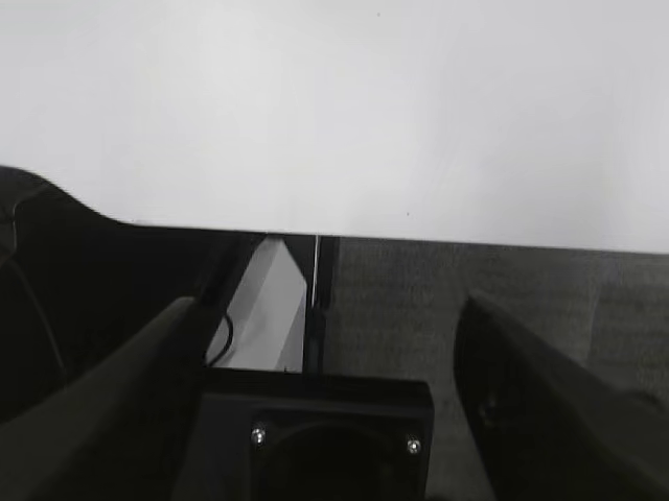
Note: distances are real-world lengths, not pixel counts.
Straight-line distance, the spot at [622, 418] to the spot at [70, 424]?
~0.077 m

I want to know how far the spot at [566, 456] is from the camera.
~0.070 m

Can you tell if the spot at [463, 333] is more than 0.05 m away from the camera? Yes or no?
yes

Please compute the straight-line distance between the spot at [566, 456] and the spot at [515, 455].
~0.020 m

Is the gap between the camera and the spot at [622, 418] smaller than 0.2 m? Yes or no?
yes

Could you work out the distance between the spot at [517, 469] and the spot at [463, 333]?
~0.031 m

